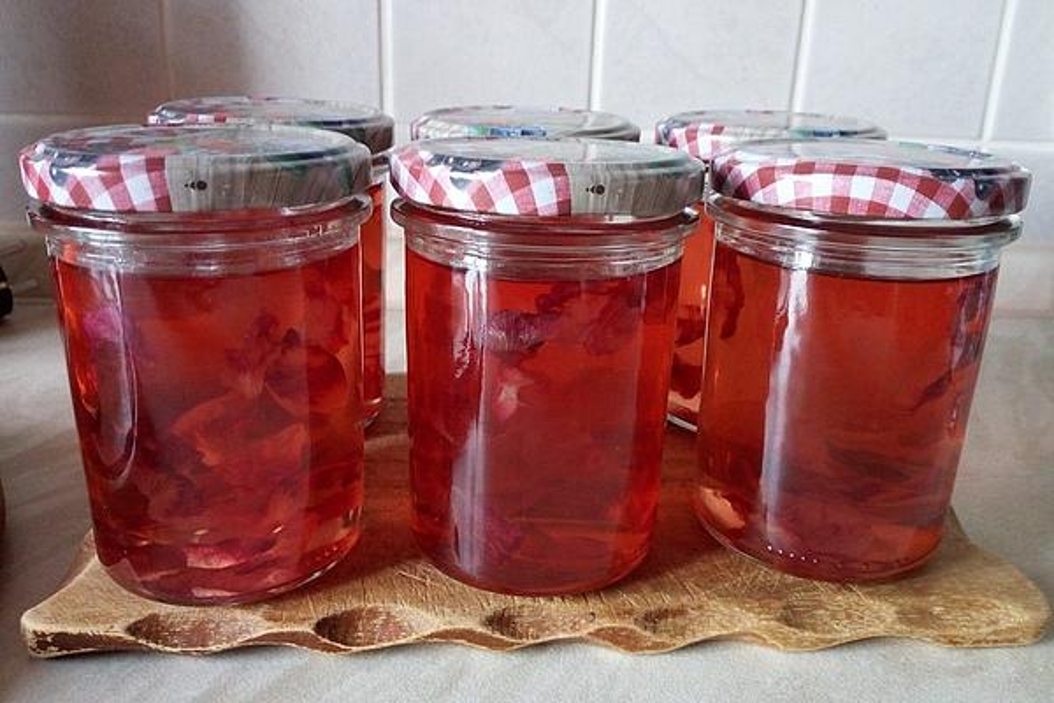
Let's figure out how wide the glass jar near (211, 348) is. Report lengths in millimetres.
approx. 74 millimetres
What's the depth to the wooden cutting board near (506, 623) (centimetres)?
approx. 38.5 centimetres
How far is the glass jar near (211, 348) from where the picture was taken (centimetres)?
approx. 36.9 centimetres
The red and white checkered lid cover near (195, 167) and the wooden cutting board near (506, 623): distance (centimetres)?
approx. 14.1 centimetres
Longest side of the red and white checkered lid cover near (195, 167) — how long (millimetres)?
approx. 83 millimetres
